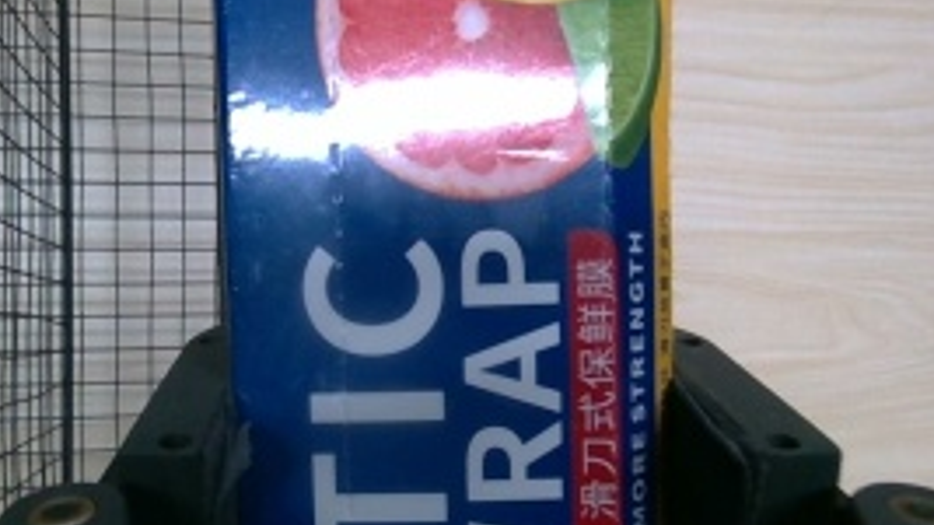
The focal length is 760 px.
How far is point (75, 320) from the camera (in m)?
0.317
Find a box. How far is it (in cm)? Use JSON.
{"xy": [442, 43], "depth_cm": 7.9}
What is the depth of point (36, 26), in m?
0.312
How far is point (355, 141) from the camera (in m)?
0.080
